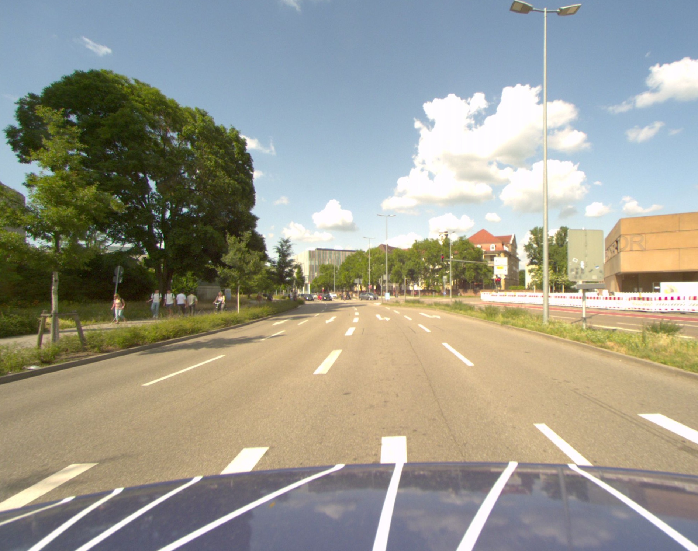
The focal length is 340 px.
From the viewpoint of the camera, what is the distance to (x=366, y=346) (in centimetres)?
1042

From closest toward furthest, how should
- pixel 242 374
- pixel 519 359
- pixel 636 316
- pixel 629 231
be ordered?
pixel 519 359, pixel 242 374, pixel 636 316, pixel 629 231

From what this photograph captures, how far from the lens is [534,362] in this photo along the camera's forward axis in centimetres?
661

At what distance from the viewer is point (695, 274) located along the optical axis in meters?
25.4

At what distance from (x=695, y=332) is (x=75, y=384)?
18020 millimetres

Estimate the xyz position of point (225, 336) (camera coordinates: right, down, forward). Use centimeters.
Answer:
(-516, 268, 1532)

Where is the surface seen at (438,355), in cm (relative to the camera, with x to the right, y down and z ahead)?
(227, 201, 809)

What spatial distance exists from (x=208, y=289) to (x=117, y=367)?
38530mm

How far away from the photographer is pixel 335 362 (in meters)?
8.24

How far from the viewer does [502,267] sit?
142 feet

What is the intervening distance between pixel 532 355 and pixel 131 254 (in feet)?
95.4

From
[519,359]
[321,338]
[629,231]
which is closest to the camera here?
[519,359]

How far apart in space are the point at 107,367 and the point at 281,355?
163 inches

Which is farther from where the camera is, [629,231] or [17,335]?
[629,231]

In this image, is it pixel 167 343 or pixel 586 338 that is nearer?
pixel 586 338

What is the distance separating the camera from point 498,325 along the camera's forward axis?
12794 mm

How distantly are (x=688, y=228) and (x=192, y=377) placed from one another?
114 ft

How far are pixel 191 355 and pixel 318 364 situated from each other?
4528mm

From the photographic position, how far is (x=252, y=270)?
20.4m

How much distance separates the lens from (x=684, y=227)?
23.4 meters

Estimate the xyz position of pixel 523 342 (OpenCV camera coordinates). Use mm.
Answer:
(5177, 1995, 9150)

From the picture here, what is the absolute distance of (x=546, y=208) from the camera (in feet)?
38.4
